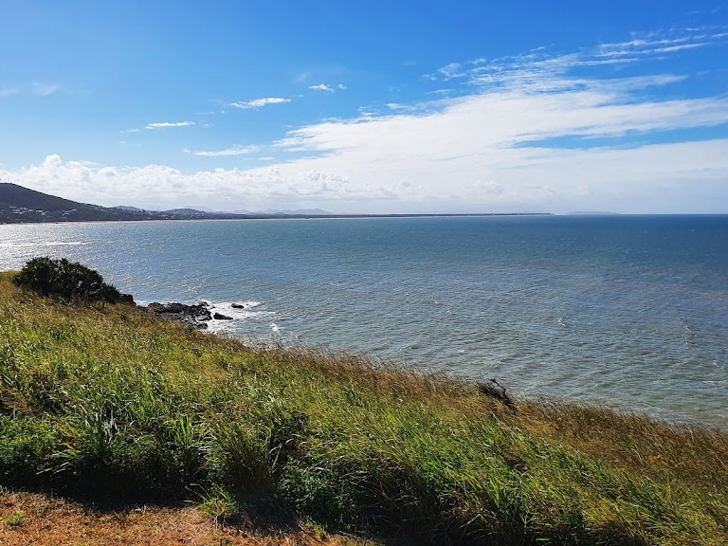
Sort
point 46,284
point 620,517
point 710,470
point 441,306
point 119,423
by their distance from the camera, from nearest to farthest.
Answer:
point 620,517 < point 119,423 < point 710,470 < point 46,284 < point 441,306

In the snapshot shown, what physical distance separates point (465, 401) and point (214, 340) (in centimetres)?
1508

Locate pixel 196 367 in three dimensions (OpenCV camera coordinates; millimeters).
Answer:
(-5012, 2829, 14545)

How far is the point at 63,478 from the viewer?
8256mm

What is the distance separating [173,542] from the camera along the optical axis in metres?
7.22

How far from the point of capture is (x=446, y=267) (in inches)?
2999

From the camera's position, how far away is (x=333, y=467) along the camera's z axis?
9090 millimetres

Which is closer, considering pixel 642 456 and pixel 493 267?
pixel 642 456

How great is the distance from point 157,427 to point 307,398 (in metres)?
3.62

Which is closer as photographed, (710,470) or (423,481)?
(423,481)

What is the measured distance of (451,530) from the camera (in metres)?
8.35

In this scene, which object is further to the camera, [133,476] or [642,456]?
[642,456]

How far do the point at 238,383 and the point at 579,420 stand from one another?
509 inches

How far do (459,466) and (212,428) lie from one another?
4682 millimetres

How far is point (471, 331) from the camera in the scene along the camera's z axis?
35.9m

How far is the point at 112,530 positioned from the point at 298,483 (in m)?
3.07

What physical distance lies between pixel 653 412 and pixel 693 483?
10545 millimetres

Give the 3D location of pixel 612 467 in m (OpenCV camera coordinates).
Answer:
(5.37, 4.25, 11.34)

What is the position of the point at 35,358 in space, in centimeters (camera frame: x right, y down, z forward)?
(-821, 215, 1183)

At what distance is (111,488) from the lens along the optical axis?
330 inches

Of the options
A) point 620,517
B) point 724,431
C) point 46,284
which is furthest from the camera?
point 46,284

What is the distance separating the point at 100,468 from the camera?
836 centimetres

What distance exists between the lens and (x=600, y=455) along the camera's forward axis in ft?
44.9
